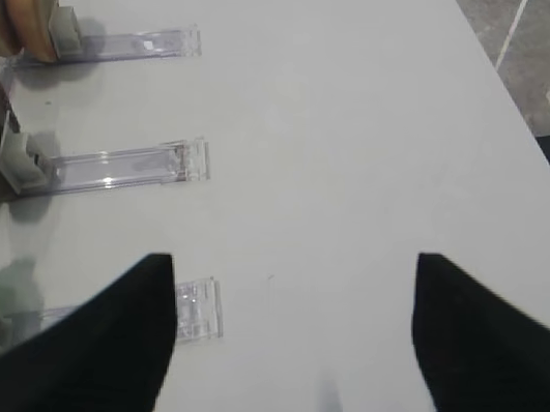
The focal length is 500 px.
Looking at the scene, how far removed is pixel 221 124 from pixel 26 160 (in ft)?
0.448

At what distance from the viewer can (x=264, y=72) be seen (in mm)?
427

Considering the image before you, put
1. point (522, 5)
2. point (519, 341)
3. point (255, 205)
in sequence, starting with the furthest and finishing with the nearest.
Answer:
point (522, 5) > point (255, 205) > point (519, 341)

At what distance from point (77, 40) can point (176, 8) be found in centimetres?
10.5

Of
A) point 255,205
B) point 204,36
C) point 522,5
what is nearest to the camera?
point 255,205

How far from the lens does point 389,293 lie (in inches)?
12.15

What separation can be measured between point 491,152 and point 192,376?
0.269 meters

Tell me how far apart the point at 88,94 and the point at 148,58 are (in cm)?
6.2

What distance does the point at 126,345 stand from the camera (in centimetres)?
9.2

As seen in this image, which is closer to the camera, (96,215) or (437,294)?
(437,294)

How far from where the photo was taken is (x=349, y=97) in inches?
16.20

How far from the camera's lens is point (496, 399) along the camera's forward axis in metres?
0.080

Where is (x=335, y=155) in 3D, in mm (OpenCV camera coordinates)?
(45, -37, 373)

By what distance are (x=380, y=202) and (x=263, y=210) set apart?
82 mm

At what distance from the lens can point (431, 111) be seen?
0.406 meters

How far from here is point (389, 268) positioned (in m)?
0.319

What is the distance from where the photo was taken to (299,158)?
1.215ft

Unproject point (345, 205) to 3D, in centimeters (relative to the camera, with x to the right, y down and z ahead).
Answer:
(4.9, 0.0, 34.7)

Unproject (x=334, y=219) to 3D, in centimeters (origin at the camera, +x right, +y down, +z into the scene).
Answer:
(4.0, 0.9, 33.9)

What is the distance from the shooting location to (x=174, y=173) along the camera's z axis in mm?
356

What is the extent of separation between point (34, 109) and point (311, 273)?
0.244 meters

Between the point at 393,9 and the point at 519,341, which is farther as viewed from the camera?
the point at 393,9

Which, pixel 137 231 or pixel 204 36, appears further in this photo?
pixel 204 36
